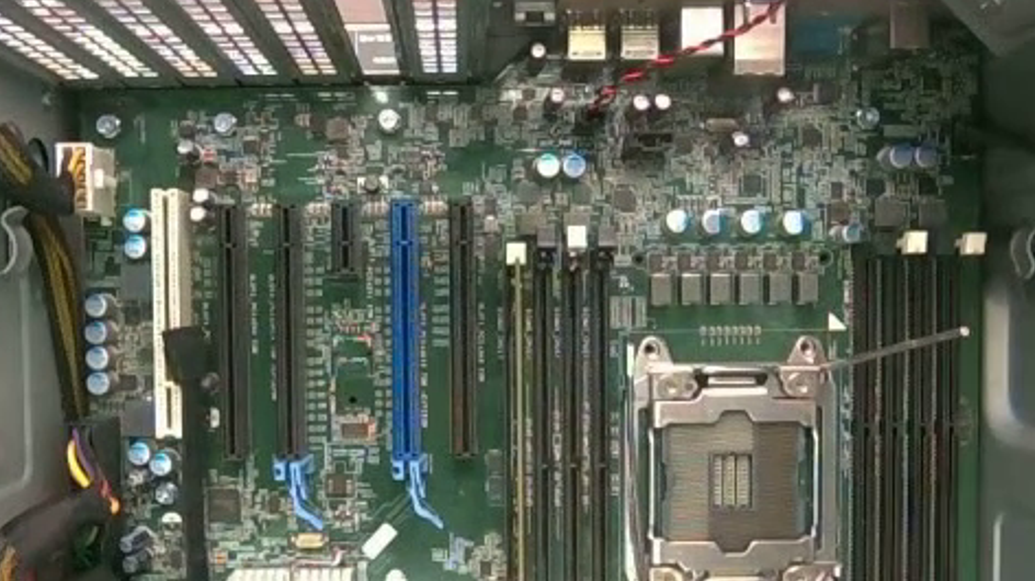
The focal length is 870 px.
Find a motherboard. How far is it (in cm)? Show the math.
Pixel: (542, 338)
Opposite edges: (92, 396), (976, 389)
Span in pixels = √((976 − 92)² + (396 − 389)²) = 884 px
True span ≈ 32.1 cm
Distance = focal length × true span / span in pixels = 870 × 32.1 / 884 = 31.6 cm
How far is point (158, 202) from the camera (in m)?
0.297
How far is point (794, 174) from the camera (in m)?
0.310
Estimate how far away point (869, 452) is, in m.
0.310
